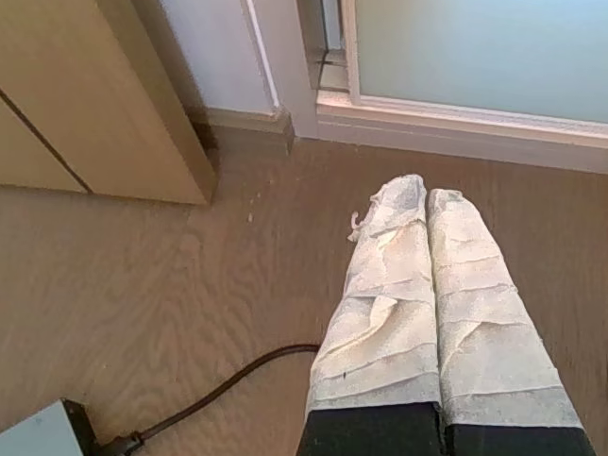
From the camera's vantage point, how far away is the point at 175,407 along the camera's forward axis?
709 millimetres

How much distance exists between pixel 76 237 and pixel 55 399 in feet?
0.661

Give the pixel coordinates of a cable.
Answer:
[210, 393]

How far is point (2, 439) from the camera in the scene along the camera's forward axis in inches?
26.31

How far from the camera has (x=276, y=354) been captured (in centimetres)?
72.0

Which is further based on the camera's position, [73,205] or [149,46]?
[73,205]

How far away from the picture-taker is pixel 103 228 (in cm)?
81.2

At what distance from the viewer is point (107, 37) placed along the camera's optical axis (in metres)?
0.504

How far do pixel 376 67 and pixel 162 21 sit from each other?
0.785 ft

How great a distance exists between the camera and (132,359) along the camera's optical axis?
29.07 inches

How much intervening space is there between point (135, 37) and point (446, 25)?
0.306 m

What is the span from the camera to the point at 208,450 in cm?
68.7

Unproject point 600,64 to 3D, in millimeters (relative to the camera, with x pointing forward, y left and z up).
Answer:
(626, -317, 174)

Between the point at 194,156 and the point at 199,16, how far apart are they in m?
0.158

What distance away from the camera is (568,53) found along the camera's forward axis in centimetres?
62.3

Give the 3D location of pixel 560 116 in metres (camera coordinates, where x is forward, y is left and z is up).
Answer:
(0.724, -0.314, 0.136)

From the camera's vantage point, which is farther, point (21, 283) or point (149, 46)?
point (21, 283)
